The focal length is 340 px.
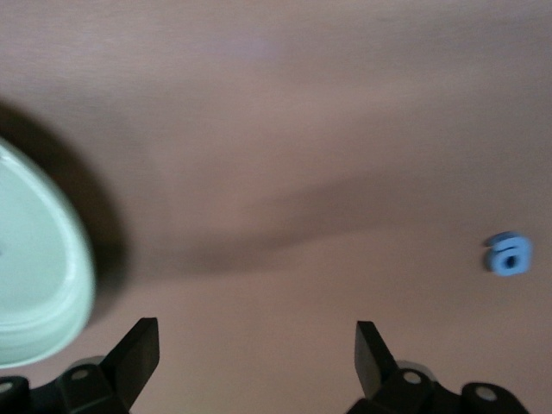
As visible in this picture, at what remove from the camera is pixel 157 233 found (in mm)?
231

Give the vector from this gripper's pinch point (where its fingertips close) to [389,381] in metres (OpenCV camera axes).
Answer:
(0.045, -0.009, -0.061)

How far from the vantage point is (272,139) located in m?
0.204

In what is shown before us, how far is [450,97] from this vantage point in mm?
194

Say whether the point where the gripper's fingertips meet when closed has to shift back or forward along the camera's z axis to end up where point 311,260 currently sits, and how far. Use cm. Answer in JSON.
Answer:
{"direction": "forward", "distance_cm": 7.9}

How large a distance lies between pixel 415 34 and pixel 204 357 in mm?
282

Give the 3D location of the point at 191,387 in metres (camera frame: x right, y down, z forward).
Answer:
(-0.079, 0.162, 0.303)

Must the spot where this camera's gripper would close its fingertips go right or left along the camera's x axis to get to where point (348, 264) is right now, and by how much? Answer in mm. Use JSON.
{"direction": "right", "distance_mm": 61}

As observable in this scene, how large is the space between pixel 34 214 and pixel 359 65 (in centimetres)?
22.3

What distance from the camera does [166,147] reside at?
0.672 ft

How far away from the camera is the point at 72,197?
0.218 m

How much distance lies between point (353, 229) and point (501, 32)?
140 mm

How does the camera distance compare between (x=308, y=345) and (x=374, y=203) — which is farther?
(x=308, y=345)

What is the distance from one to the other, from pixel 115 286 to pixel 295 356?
158mm

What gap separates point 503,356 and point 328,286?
0.585 ft

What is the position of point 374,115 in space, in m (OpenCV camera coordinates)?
(0.057, -0.057, 0.198)

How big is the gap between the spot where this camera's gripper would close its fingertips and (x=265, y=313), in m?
0.102

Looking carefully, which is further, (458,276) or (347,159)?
(458,276)

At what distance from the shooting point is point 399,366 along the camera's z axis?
115 mm

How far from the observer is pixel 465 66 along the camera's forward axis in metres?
0.187

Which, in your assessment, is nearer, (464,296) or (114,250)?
(114,250)

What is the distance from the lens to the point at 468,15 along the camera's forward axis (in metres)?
0.176

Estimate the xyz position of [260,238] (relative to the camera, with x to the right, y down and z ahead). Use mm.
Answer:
(-12, 19, 234)

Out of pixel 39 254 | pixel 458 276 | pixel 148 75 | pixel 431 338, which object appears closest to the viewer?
pixel 148 75

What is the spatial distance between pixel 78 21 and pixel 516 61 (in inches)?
9.45

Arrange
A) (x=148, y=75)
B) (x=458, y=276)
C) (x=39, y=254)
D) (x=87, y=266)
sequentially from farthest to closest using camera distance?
(x=458, y=276)
(x=39, y=254)
(x=87, y=266)
(x=148, y=75)

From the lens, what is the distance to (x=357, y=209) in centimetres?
22.5
